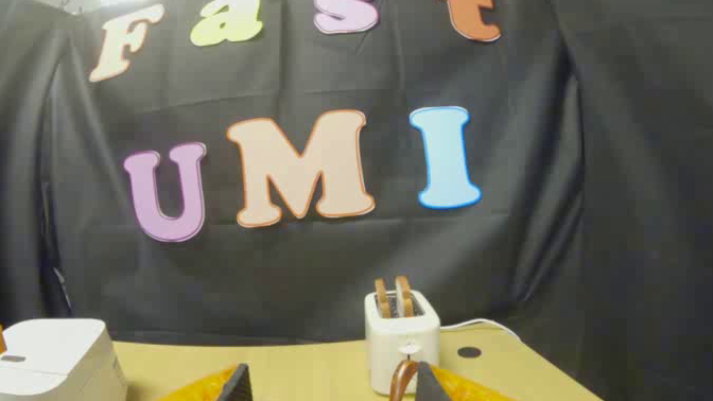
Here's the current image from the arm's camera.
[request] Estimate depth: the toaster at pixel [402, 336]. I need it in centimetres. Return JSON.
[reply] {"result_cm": 51.3}
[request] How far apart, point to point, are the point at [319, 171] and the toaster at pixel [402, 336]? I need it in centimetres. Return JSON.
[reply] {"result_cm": 53.4}
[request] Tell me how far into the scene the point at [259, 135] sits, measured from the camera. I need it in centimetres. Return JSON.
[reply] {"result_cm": 87.4}
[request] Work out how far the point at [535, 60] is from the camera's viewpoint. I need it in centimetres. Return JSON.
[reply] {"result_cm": 90.3}
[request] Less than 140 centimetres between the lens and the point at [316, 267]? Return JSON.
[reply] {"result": true}
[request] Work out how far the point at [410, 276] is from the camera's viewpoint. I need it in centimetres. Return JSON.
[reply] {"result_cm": 87.5}
